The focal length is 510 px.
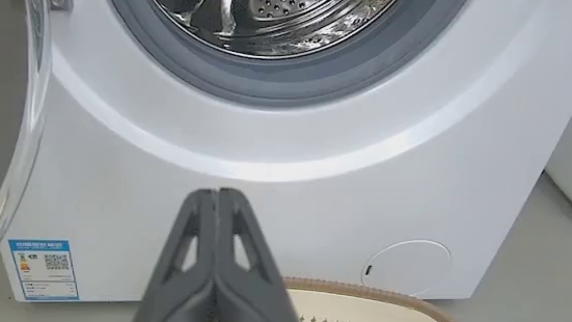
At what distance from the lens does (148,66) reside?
18.35 inches

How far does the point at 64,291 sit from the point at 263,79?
0.37 metres

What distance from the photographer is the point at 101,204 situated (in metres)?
0.53

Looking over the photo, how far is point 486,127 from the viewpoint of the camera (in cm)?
54.0

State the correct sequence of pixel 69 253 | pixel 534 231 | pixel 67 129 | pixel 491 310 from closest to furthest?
pixel 67 129
pixel 69 253
pixel 491 310
pixel 534 231

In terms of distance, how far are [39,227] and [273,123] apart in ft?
0.93

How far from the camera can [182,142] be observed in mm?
518

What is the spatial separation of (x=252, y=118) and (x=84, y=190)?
193mm

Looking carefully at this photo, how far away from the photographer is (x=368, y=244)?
2.036 feet

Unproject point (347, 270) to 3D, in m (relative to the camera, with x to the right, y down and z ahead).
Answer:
(0.072, 0.137, 0.643)

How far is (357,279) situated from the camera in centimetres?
65.9

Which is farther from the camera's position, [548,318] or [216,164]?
[548,318]

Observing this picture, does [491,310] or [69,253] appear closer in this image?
[69,253]

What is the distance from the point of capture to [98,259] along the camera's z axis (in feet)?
1.89

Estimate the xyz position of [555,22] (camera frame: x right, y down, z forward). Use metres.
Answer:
(0.239, -0.124, 0.482)

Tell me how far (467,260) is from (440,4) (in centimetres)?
33.8

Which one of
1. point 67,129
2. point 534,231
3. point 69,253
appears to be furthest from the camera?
point 534,231

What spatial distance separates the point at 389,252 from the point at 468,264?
0.11m

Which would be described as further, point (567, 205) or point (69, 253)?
point (567, 205)

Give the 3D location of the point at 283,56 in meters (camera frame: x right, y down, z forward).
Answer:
(-0.005, -0.105, 0.516)

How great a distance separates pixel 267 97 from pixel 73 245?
28.2 centimetres

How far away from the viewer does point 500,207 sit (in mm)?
616

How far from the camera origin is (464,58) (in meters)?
0.51
